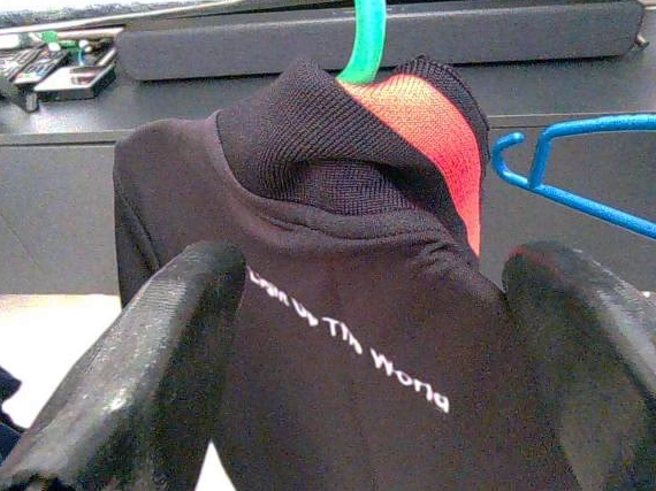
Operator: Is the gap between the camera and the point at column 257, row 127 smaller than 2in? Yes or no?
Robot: No
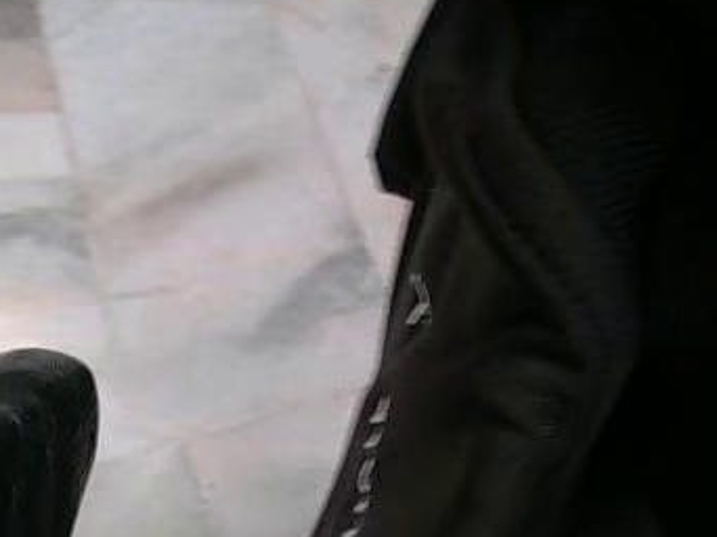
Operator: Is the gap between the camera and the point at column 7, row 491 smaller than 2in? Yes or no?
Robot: No
